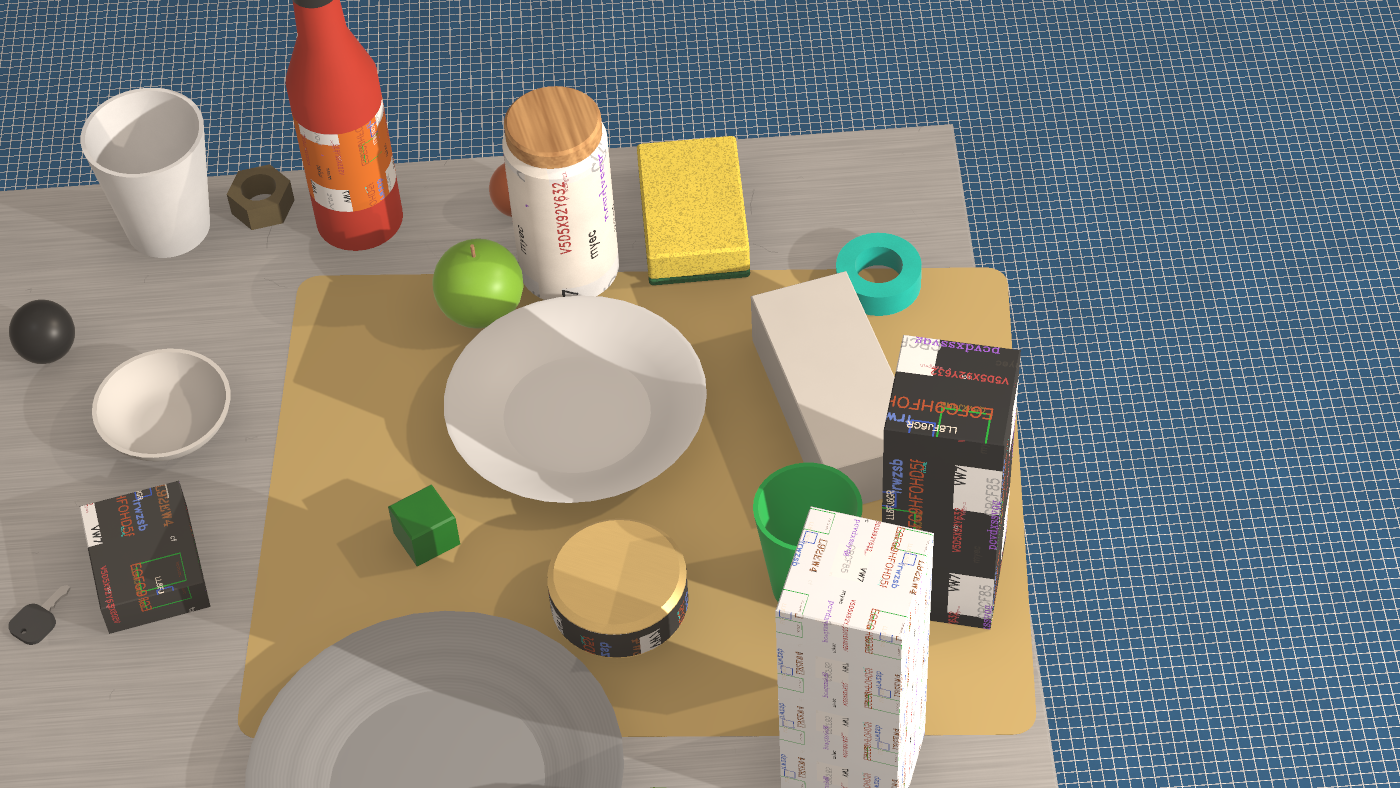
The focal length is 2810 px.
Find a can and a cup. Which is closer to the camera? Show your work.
Can: at (618, 588), depth ≈ 170.1 cm
Cup: at (148, 145), depth ≈ 192.7 cm
Compare the depths: 170.1 < 192.7
Closer: can
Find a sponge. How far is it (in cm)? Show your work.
Position in the image: (693, 210)
Opposite edges: (643, 215), (743, 206)
Span in the image = √((743 - 643)² + (215 - 206)²) = 100 px
True span ≈ 6.7 cm
Depth = focal length × true span / span in the image = 2810 × 6.7 / 100 = 188.3 cm
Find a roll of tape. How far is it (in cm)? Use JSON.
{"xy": [887, 256], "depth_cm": 188.9}
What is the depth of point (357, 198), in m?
1.89
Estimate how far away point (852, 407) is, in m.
1.76
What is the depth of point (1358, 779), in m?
2.61
